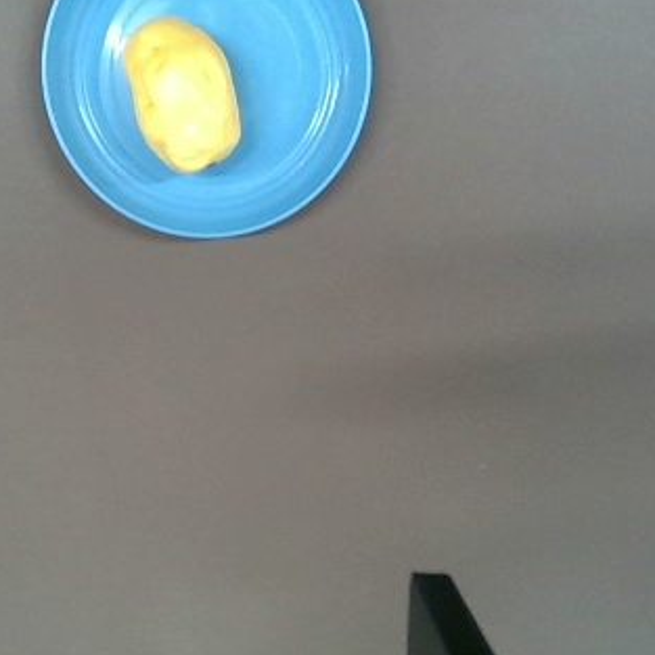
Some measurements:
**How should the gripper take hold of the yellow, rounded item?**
It should close gently around the sides of the item, avoiding excessive force.

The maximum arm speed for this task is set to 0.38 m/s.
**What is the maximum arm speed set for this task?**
0.38 m/s

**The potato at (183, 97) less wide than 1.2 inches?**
no

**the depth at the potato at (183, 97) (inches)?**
18.2 inches

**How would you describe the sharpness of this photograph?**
Slightly soft and grainy

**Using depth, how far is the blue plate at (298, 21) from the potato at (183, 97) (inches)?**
3.8 inches

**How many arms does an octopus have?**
An octopus has eight arms.

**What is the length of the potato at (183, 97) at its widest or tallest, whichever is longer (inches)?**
3.6 inches

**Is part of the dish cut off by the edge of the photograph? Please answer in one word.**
Yes

